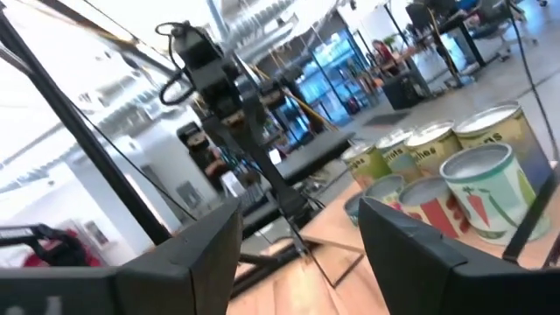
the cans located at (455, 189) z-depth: 0.29 m
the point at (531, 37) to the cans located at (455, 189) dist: 6.04 m
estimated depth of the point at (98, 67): 4.10 m
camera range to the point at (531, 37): 4.46 m
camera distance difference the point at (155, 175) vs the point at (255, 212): 4.15 m
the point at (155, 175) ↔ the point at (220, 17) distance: 3.14 m
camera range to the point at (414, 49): 4.89 m
